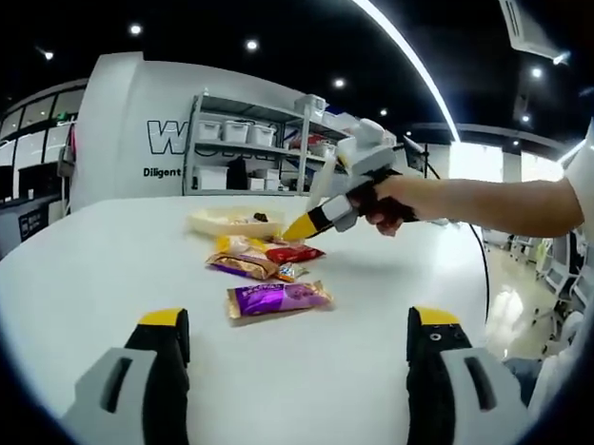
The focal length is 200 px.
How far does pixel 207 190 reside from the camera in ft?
6.860

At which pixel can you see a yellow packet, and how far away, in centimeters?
[239,245], 27.5 centimeters

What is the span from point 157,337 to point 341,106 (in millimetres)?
4398

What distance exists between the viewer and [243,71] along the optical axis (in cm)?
233.6

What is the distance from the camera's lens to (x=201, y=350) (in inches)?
3.98

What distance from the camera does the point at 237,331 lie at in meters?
0.127

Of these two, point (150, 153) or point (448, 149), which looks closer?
point (150, 153)

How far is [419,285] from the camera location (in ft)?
0.694

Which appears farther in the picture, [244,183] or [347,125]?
[347,125]

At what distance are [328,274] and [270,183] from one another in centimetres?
258.9

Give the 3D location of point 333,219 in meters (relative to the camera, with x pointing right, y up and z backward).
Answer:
(0.044, 0.004, -0.238)

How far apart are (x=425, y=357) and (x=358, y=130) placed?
25.4 centimetres

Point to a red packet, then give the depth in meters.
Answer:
(292, 252), 0.270 meters

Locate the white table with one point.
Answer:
(75,270)

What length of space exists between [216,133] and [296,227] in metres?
2.200

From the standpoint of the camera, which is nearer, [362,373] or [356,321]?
[362,373]

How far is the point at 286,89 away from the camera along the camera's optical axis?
9.386 ft

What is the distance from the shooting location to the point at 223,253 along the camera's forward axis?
24.4cm

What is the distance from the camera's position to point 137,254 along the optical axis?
0.215 meters

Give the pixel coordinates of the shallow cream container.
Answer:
[218,222]

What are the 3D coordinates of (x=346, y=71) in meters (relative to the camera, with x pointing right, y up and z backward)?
(0.879, 2.668, -2.742)

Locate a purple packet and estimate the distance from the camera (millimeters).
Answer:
(278,299), 154 millimeters
